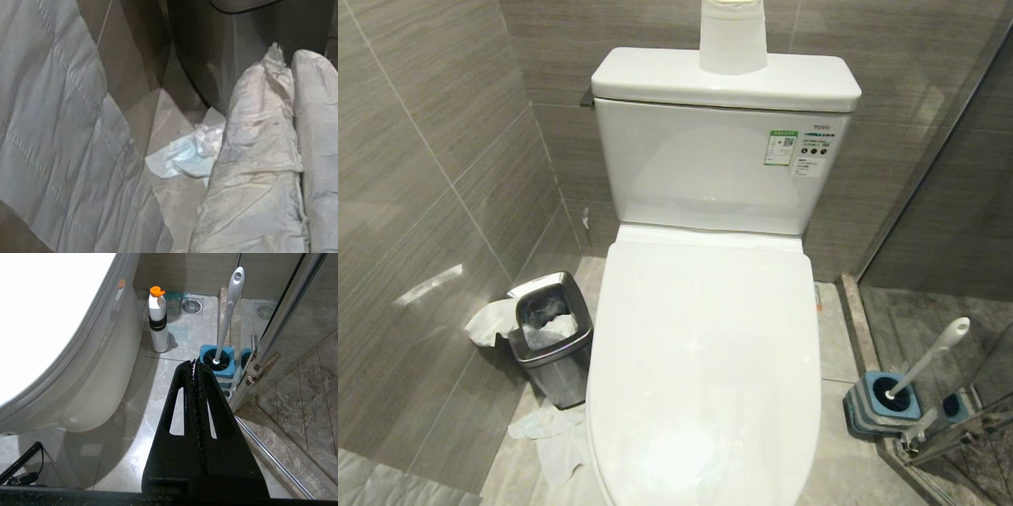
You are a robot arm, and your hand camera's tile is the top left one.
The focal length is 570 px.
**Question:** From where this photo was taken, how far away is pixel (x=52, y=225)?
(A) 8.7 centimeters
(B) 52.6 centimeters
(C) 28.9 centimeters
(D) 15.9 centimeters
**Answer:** C

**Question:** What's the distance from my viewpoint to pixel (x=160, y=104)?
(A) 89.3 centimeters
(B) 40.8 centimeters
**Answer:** A

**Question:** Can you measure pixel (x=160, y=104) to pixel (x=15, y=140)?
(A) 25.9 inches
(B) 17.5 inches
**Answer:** A

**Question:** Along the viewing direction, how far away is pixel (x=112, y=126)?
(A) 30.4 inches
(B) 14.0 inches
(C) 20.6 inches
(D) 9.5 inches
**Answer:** B

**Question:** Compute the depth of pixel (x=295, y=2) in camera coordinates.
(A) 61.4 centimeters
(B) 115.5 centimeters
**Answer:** A

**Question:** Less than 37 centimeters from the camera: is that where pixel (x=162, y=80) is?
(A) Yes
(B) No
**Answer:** B

